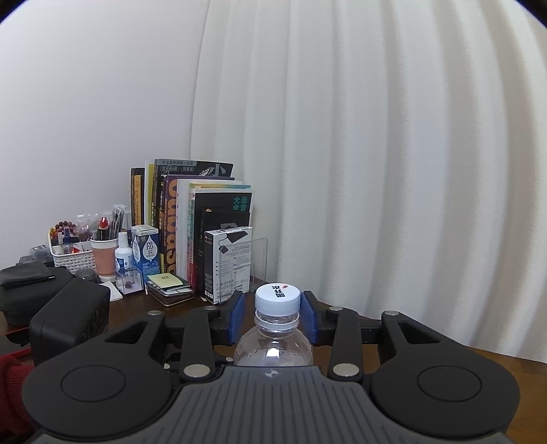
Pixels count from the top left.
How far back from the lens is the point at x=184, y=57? 71.2 cm
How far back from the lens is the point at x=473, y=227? 35.0 cm
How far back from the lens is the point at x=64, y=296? 11.7 cm
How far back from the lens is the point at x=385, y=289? 47.7 cm
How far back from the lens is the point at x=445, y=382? 4.6 cm
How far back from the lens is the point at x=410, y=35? 35.4 cm
